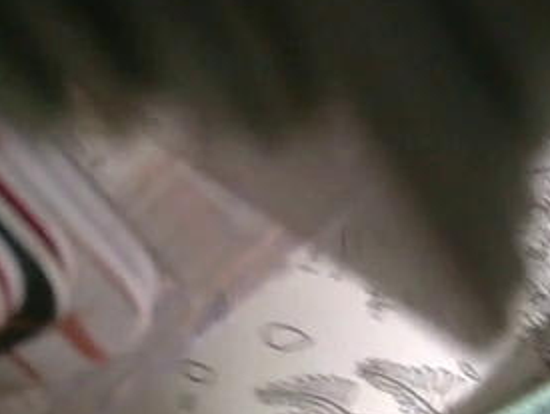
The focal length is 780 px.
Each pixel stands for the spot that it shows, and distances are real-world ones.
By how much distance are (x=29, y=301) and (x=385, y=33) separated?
57mm

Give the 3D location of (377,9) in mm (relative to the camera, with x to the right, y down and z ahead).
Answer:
(13, -25, 106)

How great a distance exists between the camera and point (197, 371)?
99mm

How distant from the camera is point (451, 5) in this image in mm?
111

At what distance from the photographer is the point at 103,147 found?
0.091 metres

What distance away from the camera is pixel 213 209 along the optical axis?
0.099 m

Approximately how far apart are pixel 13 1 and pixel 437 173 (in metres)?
0.061

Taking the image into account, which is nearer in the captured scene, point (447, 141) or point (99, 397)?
point (99, 397)

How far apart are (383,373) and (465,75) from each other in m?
0.044

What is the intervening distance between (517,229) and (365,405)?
36 mm

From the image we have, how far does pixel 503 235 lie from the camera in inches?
4.74

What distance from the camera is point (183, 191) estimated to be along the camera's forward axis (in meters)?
0.096

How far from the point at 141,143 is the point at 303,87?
0.023 m

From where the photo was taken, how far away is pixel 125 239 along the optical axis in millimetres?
93

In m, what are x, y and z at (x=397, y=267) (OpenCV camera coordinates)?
(0.017, 0.009, 0.112)

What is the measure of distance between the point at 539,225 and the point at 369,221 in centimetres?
3.1

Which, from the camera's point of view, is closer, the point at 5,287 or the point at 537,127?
the point at 5,287

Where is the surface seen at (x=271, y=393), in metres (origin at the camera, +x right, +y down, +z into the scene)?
(-0.001, 0.025, 0.104)

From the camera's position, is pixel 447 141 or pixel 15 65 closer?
pixel 15 65

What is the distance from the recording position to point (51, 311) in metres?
0.089

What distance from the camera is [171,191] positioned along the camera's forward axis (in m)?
0.096
